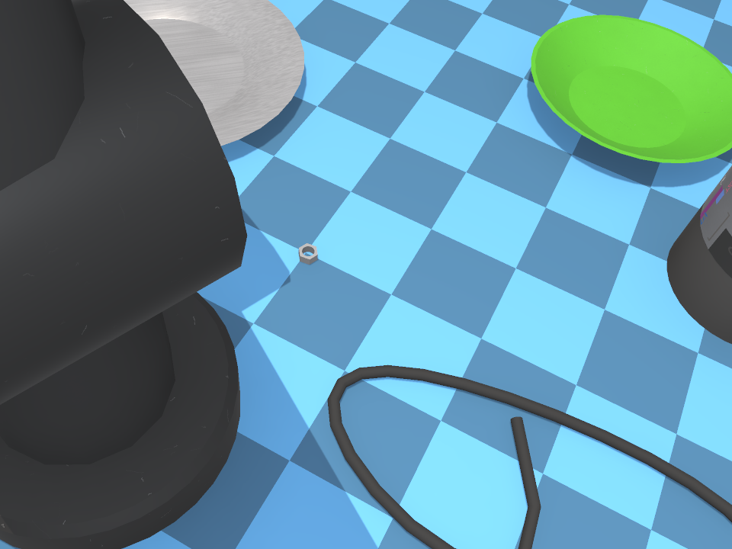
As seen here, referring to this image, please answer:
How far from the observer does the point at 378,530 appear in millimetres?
310

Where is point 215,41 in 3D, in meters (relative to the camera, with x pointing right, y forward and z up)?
(-0.101, 0.479, 0.156)

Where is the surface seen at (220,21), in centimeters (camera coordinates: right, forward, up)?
(-9.9, 48.7, 17.3)

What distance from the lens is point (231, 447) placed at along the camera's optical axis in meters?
0.319

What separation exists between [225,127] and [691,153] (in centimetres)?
28.7

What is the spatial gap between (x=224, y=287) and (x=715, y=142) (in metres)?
0.319

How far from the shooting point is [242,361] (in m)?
0.350

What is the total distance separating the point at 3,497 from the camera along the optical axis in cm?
26.8

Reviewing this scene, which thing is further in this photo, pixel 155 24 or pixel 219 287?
pixel 155 24

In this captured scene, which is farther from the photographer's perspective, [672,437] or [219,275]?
[672,437]

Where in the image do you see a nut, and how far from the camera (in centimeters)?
(309,249), 39.0 centimeters

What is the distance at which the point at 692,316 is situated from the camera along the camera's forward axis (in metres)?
0.393

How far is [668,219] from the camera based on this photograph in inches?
17.12

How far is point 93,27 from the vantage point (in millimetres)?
189

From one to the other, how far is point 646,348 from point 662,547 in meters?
0.103

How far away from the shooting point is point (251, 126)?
1.383 feet

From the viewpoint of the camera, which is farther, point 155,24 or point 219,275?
point 155,24

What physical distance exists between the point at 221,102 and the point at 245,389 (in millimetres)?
196
